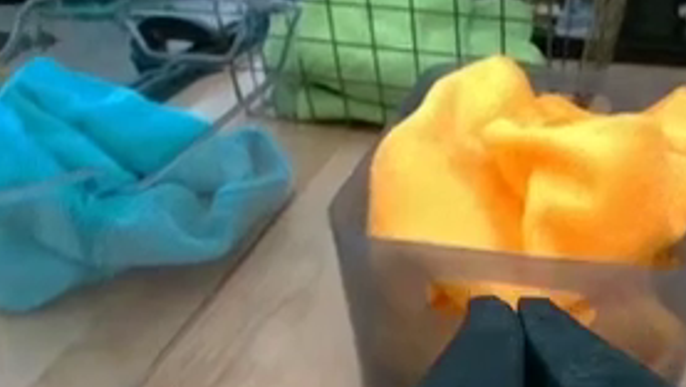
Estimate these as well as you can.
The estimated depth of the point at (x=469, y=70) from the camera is 0.381 m.
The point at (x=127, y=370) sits 0.351 m from the camera.
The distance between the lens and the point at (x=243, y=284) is 0.405 m.
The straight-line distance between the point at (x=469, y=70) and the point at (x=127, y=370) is 0.204 m.
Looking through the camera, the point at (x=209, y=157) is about 0.423 m away.
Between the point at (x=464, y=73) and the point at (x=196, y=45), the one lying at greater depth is the point at (x=196, y=45).
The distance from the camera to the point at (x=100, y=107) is 0.418 m.
